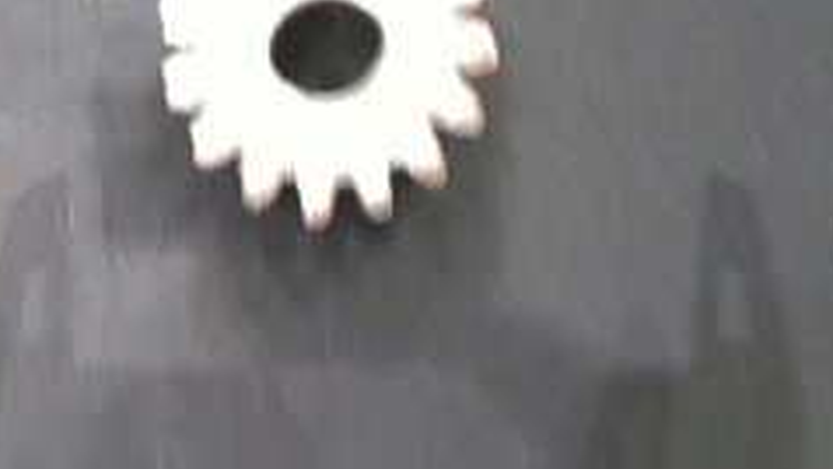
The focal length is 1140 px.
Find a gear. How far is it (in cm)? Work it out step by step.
Pixel: (323, 29)
Opposite edges: (171, 54), (493, 37)
Size in the image = sqrt((493 - 171)^2 + (54 - 37)^2) = 322 px
True size ≈ 4.1 cm
Depth = focal length * true size / size in the image = 1140 * 4.1 / 322 = 14.5 cm
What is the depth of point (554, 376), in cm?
17.4
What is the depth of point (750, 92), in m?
0.17
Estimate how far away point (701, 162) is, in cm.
16.8
